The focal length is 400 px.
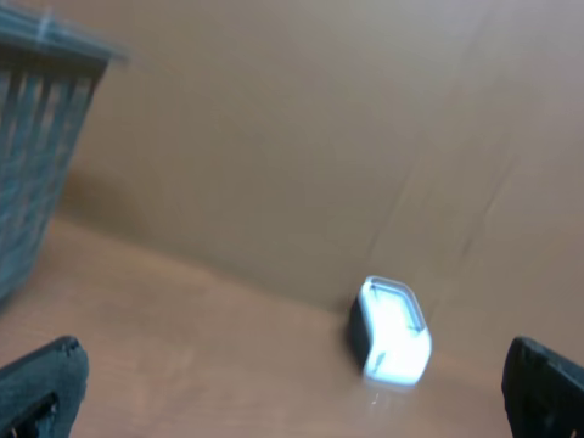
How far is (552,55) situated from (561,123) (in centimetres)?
10.0

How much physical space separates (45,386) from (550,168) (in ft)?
2.31

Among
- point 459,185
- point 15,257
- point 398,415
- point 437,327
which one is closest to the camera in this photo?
point 15,257

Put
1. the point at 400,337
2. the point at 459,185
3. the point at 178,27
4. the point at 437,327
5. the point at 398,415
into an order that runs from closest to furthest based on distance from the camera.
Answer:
1. the point at 398,415
2. the point at 400,337
3. the point at 178,27
4. the point at 459,185
5. the point at 437,327

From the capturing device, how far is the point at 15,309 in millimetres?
408

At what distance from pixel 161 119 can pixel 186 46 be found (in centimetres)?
11.4

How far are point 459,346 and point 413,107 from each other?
1.362ft

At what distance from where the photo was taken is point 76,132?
14.39 inches

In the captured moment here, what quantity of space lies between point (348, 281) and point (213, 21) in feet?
1.48

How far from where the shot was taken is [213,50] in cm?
57.6

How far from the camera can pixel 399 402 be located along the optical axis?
500mm

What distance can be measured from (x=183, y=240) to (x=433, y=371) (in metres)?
0.45

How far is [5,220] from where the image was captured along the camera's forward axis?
304 mm

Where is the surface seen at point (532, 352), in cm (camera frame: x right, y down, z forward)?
(5.2, 2.9, 8.5)

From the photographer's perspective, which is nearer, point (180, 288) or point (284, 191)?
point (180, 288)

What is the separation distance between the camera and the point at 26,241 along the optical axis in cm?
35.4

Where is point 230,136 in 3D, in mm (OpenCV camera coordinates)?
(-94, -126, 606)

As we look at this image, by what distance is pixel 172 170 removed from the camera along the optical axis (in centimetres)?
62.1

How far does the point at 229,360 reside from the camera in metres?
0.46

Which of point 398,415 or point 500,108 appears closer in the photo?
point 398,415

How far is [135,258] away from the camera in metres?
0.60

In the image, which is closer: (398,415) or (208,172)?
(398,415)

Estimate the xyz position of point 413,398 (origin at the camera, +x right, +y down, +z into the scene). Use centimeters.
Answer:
(16.0, 23.8, 52.1)
